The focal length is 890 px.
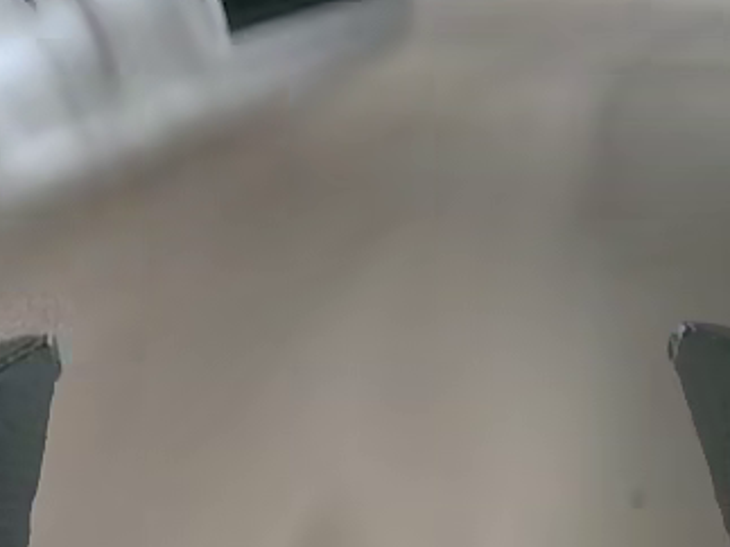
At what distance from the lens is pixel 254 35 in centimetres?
23.7

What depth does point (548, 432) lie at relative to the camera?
0.19 m

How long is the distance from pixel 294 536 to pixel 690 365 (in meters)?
0.10

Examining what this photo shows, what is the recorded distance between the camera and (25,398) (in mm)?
88

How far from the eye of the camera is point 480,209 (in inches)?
10.66

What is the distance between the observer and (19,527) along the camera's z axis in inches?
3.30

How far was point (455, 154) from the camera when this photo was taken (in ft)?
0.98

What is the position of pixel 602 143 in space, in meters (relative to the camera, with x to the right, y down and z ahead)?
(0.078, -0.042, 0.303)

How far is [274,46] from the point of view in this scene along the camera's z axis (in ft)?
0.80

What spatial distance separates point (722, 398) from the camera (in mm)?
95

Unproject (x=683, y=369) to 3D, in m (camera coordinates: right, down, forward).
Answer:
(0.036, 0.011, 0.105)

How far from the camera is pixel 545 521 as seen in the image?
0.17m

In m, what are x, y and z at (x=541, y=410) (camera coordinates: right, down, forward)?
(0.039, 0.030, 0.199)
